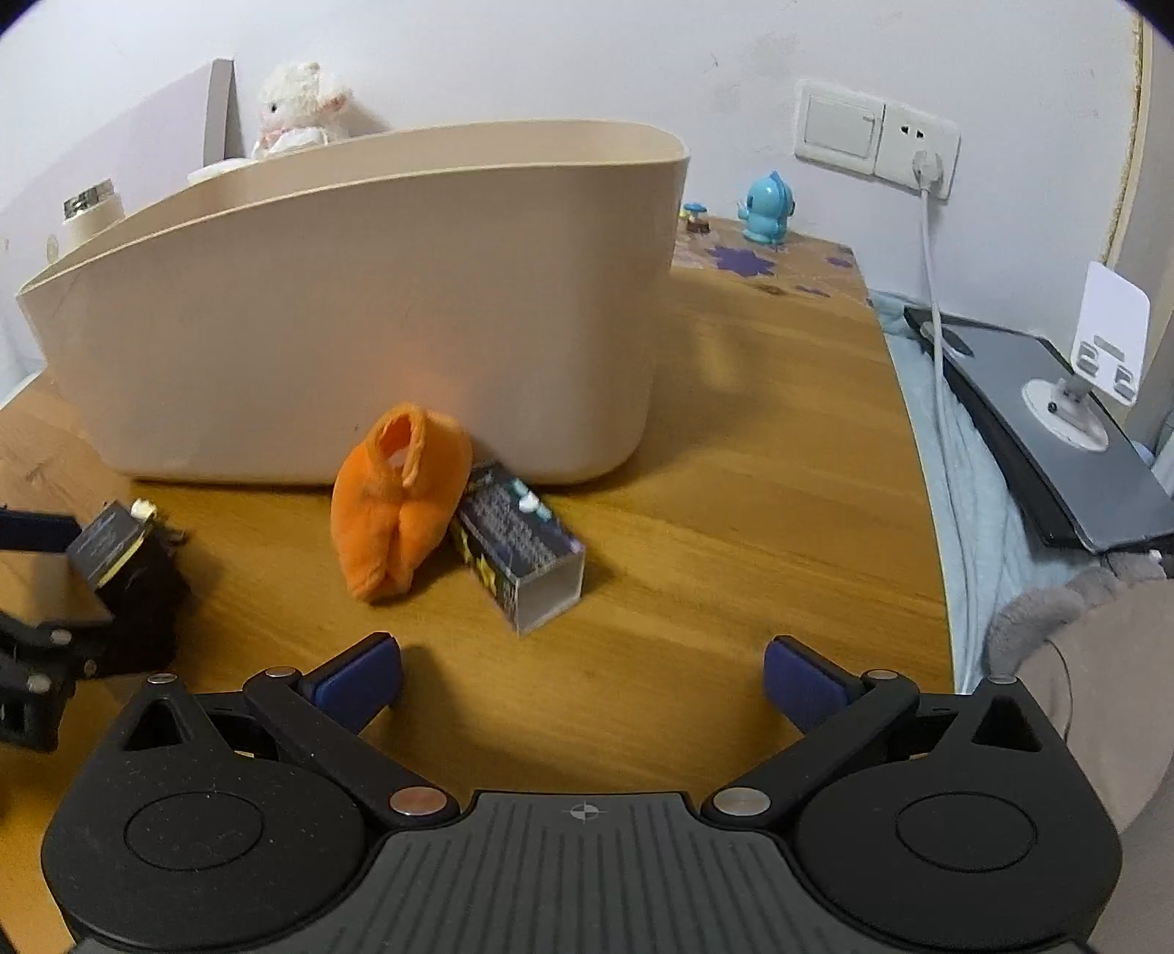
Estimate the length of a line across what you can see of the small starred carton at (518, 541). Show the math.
Physical size ≈ 3.1 cm
Endpoints: (474, 574), (555, 514)
Size in pixels = √((555 - 474)² + (574 - 514)²) = 101 px
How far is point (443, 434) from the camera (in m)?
0.145
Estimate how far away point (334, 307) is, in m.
0.134
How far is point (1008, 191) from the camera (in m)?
0.373
